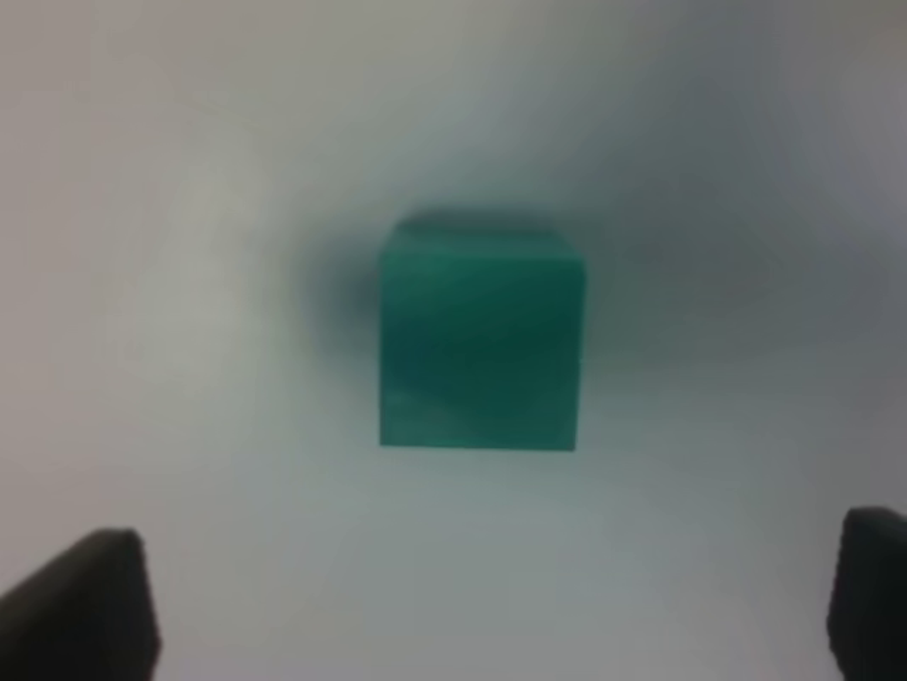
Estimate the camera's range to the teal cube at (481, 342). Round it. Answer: 17 centimetres, roughly.
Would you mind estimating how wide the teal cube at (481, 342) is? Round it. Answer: Roughly 4 centimetres.
